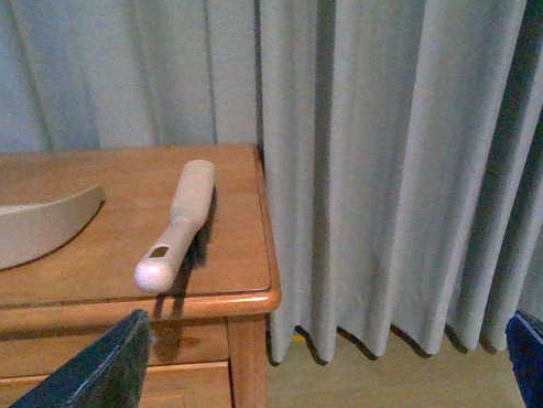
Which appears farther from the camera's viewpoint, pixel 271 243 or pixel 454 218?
pixel 454 218

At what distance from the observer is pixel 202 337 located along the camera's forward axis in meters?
0.435

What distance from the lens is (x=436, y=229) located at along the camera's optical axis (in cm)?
90.5

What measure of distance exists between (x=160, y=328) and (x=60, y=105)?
476 mm

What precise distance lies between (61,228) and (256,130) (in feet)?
1.234

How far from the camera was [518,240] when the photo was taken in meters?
0.916

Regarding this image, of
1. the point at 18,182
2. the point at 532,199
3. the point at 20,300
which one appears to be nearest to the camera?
the point at 20,300

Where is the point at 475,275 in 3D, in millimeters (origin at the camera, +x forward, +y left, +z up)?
(952, -455, -159)

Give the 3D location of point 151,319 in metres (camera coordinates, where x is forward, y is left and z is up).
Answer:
(0.389, 0.107, -0.103)

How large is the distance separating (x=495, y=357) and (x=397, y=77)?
0.716m

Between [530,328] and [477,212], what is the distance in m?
0.900

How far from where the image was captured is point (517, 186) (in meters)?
0.839

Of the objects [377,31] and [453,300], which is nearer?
[377,31]

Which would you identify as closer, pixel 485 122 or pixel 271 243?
pixel 271 243

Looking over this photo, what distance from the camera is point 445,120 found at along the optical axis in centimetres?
79.2

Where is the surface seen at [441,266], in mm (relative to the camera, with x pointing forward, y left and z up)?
(920, -364, -134)

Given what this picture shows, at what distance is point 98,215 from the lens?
538 millimetres

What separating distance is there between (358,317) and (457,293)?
0.249 metres

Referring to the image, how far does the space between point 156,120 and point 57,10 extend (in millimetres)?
205

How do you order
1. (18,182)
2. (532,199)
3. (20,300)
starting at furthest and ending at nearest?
(532,199) → (18,182) → (20,300)

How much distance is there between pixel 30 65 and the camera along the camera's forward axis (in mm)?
696

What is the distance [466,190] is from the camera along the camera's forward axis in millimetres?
822

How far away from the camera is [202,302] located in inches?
15.78
